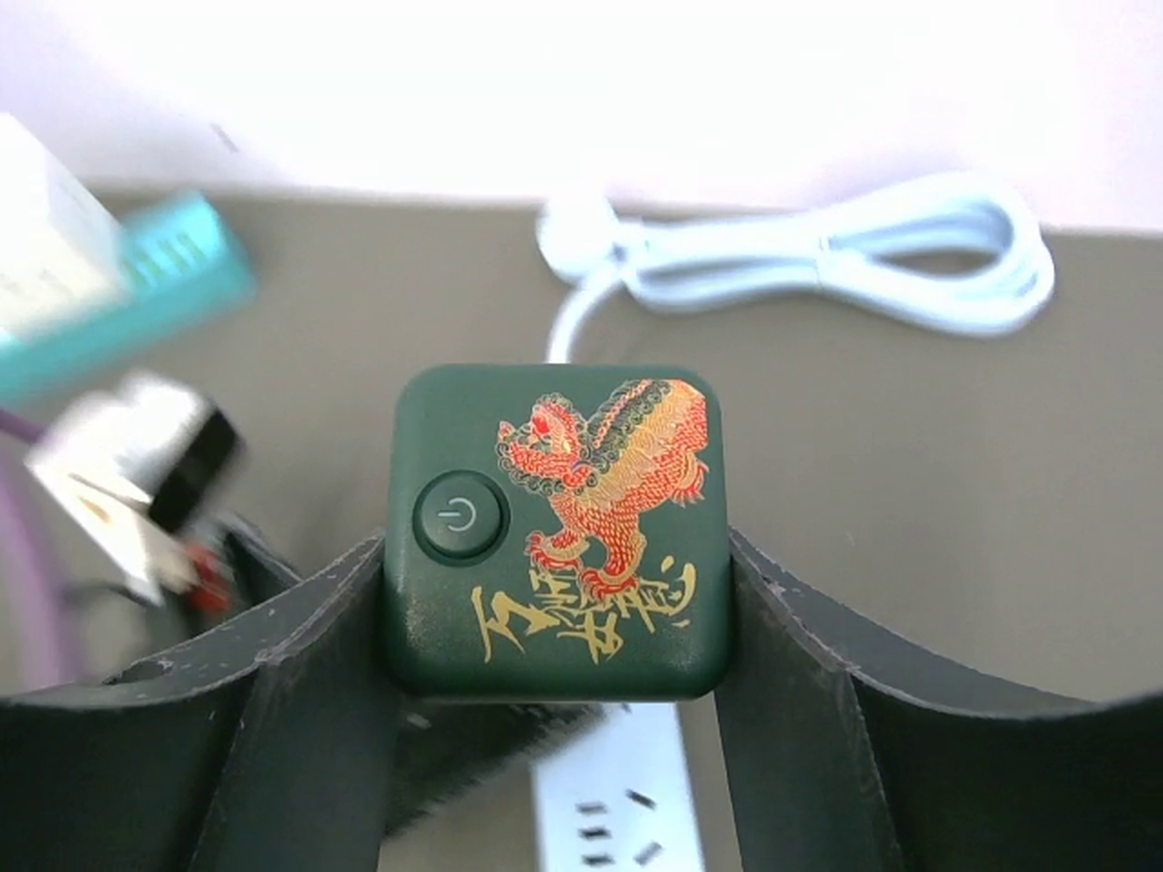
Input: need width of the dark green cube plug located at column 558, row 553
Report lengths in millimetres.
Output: 54mm or so.
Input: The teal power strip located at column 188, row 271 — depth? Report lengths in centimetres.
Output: Roughly 35.8cm from the viewpoint.
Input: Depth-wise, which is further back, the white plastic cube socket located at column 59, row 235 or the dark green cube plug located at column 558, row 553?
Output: Probably the white plastic cube socket.
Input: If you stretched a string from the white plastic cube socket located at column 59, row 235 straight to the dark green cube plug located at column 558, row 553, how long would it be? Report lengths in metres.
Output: I'd say 0.325m.
